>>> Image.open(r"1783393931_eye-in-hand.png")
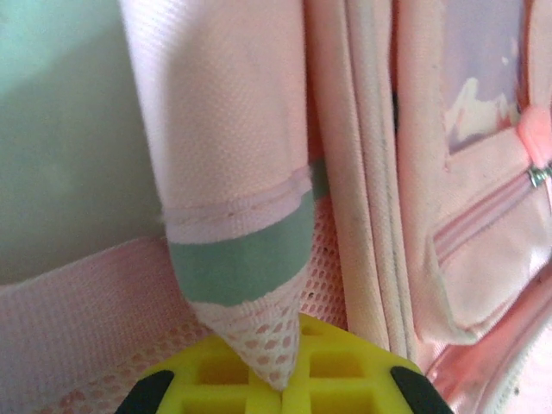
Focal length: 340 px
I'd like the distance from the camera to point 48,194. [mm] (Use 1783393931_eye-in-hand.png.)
79mm.

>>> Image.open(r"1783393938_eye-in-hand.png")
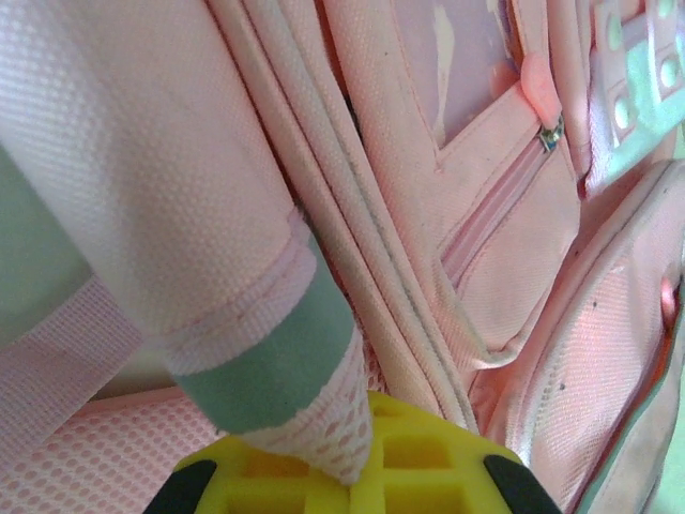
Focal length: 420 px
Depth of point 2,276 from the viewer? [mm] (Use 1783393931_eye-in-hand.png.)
76mm.

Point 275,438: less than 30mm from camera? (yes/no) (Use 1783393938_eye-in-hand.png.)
No.

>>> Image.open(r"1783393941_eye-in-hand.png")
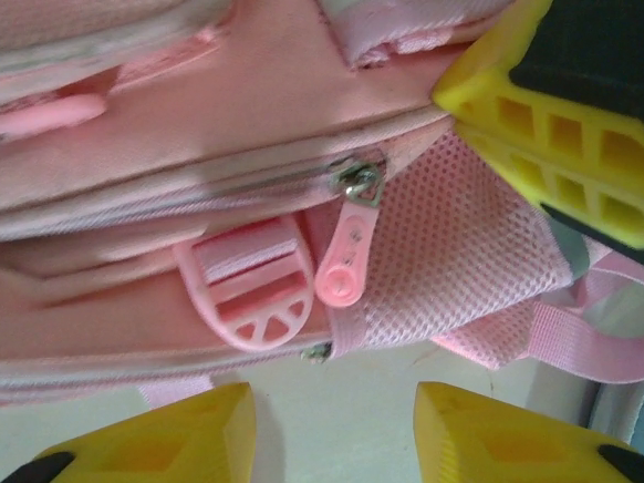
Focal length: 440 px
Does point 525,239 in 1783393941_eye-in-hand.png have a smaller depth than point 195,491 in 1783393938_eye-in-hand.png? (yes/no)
No.

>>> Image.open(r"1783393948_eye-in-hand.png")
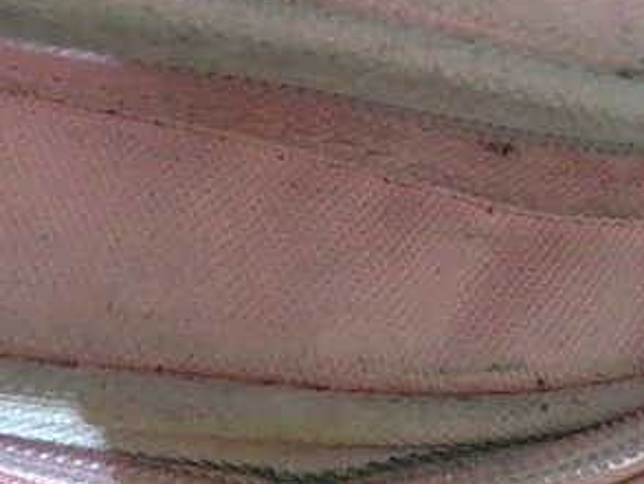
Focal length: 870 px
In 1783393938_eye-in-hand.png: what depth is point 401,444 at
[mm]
71mm.

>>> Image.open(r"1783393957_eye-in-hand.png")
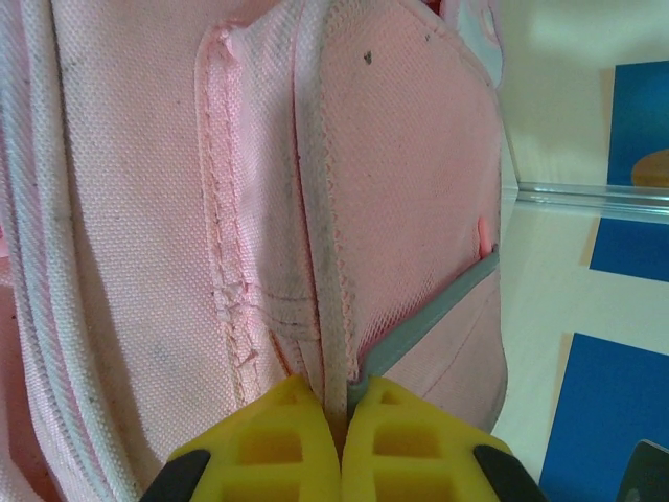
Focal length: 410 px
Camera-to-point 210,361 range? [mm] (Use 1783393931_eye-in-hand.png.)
69mm.

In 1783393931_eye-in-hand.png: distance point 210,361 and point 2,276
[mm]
52mm.

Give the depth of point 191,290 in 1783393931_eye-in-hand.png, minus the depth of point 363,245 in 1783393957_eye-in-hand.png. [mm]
-31mm.

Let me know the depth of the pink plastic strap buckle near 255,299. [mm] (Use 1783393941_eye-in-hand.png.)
113mm.

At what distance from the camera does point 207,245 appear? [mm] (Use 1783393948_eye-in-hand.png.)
79mm.

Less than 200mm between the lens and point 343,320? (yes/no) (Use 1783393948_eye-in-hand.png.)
Yes.

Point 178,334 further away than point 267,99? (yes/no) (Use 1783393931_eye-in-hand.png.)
Yes.

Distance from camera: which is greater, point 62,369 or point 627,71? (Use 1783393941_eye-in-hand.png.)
Point 62,369.

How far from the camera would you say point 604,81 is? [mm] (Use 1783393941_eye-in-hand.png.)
71mm.

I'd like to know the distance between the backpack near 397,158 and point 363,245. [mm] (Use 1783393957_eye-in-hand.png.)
29mm.

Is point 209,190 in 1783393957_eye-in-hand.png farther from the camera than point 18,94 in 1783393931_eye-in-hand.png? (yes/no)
Yes.

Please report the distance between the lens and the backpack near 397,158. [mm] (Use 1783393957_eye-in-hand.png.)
107mm.

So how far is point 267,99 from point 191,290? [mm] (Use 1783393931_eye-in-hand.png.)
37mm.

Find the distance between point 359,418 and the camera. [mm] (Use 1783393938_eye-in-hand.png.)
62mm.

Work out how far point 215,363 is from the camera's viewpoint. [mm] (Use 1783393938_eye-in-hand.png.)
56mm.

